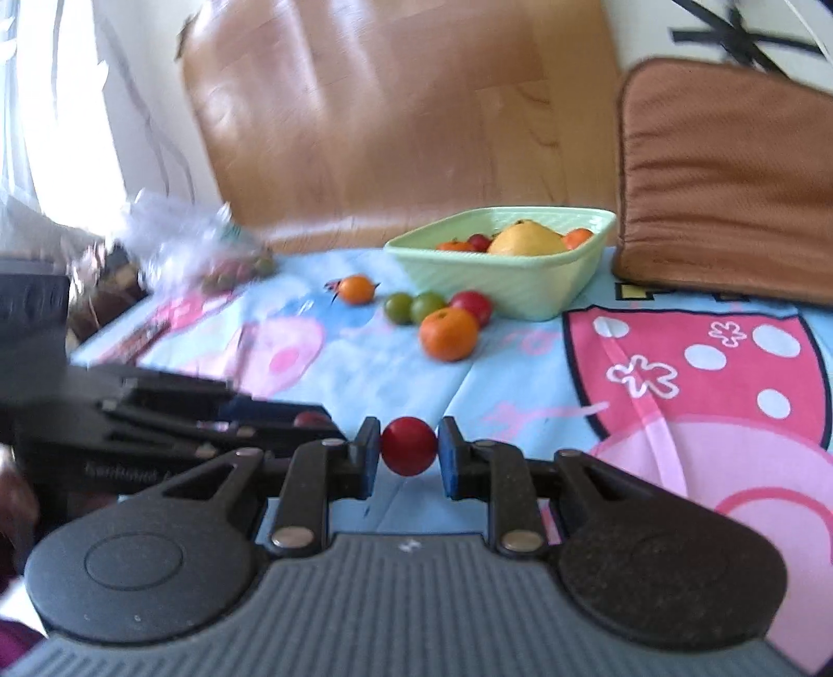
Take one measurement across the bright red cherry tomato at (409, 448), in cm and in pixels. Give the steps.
True span ≈ 2.2 cm
Edge pixels: (409, 416), (409, 476)
Apparent span = 476 − 416 = 60 px
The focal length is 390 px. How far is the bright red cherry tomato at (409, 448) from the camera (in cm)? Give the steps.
Distance = focal length × true span / apparent span = 390 × 2.2 / 60 = 14.3 cm
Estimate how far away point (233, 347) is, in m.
0.34
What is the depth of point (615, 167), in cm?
38.8
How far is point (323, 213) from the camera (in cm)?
64.8
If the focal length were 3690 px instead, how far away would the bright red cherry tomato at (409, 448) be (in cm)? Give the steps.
Distance = focal length × true span / apparent span = 3690 × 2.2 / 60 = 135.3 cm
